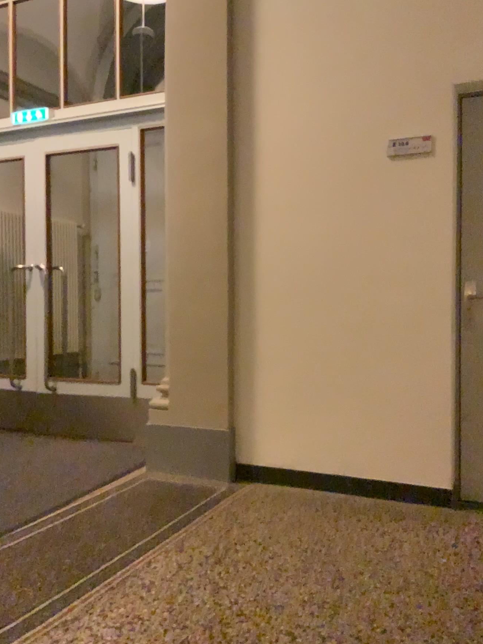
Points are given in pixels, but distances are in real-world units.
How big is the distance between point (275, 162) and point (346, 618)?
2.22 meters

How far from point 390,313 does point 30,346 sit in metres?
2.74

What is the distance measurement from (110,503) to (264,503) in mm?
737

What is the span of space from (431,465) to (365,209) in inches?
51.4

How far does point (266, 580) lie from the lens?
6.83 ft

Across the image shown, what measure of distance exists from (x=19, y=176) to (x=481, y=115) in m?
3.31

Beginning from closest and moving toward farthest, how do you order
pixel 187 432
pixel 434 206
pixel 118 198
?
pixel 434 206 < pixel 187 432 < pixel 118 198

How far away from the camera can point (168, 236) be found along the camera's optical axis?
3.37 m

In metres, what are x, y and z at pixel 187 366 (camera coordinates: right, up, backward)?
(-0.31, -0.25, -3.35)

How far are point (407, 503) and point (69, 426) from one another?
8.24ft

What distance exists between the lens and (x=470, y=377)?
2910 millimetres

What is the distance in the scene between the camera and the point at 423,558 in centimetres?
224

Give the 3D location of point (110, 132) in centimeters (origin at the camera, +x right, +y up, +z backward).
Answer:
(-92, 134, -415)

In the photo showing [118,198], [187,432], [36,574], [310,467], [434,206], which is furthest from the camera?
[118,198]

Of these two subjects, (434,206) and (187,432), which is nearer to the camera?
(434,206)

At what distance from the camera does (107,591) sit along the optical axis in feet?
6.58

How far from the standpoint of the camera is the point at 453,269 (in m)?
2.87

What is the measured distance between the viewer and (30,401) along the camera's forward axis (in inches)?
173

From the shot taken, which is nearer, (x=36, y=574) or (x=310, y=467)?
(x=36, y=574)

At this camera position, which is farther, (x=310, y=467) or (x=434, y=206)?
(x=310, y=467)

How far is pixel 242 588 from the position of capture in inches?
79.6

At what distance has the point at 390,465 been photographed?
2.96 metres

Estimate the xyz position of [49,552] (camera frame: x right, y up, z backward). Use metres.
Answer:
(-0.74, -0.89, -2.31)
